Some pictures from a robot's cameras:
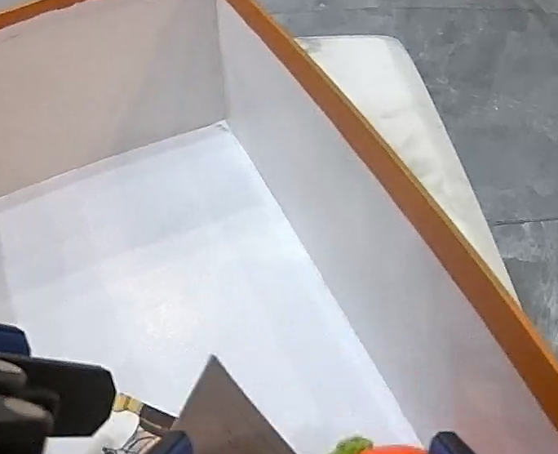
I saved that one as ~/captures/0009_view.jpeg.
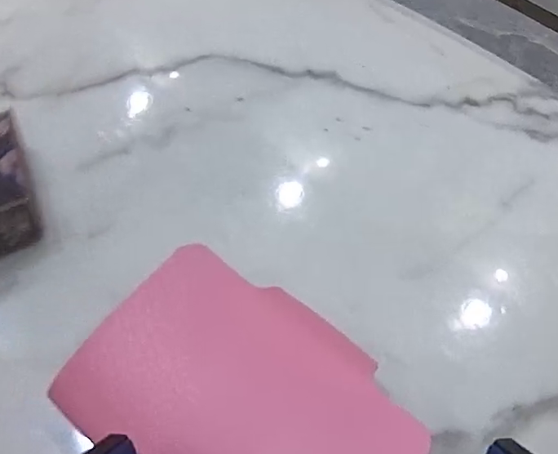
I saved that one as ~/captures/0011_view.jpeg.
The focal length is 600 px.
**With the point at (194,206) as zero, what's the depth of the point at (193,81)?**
About 0.042 m

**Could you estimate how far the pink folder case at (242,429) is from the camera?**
About 0.166 m

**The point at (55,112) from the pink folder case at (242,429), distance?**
About 0.177 m

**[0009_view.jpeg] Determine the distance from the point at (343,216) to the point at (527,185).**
About 0.779 m

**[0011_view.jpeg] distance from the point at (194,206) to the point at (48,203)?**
About 0.061 m

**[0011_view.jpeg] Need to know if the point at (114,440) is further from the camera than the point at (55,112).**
No

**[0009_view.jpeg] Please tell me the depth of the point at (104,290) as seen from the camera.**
About 0.296 m

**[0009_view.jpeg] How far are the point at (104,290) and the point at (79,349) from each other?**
About 0.035 m

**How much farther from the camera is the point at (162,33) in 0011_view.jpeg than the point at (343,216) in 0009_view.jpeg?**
0.056 m

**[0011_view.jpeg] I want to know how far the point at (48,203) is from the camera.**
About 0.238 m

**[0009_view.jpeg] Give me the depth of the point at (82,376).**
About 0.155 m

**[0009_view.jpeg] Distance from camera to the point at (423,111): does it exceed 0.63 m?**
No

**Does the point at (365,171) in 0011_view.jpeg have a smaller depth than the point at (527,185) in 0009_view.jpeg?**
Yes

